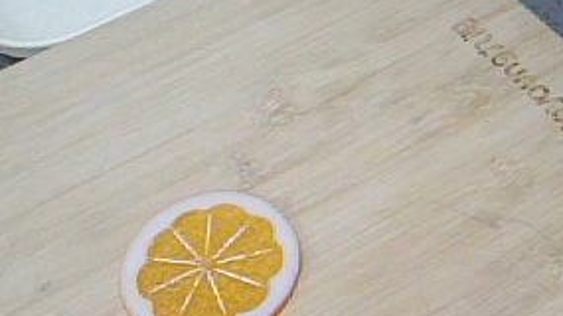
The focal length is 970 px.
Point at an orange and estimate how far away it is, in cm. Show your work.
Pixel: (210, 273)
Edges: (123, 269), (299, 269)
Span in pixels = 299 - 123 = 176 px
Physical span ≈ 5.6 cm
Depth = focal length * physical span / span in pixels = 970 * 5.6 / 176 = 30.9 cm
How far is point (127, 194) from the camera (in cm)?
33.1
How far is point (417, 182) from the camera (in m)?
0.33
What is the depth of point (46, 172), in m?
0.34
